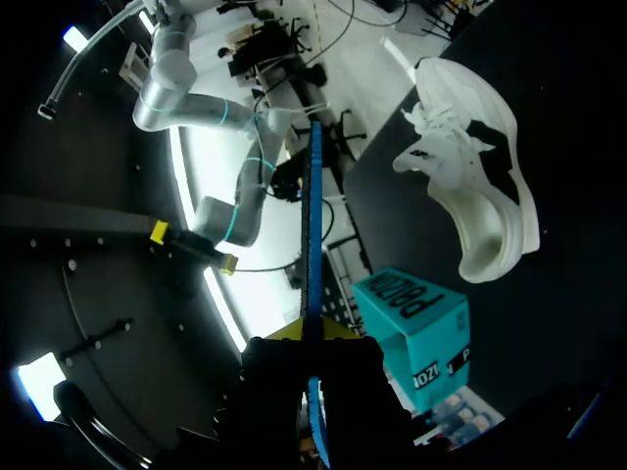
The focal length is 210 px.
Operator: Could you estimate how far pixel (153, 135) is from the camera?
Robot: 2.59 m
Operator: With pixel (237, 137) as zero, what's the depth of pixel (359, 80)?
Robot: -1.59 m
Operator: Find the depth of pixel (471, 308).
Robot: 0.31 m
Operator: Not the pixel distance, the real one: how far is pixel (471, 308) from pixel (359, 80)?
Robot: 2.05 m
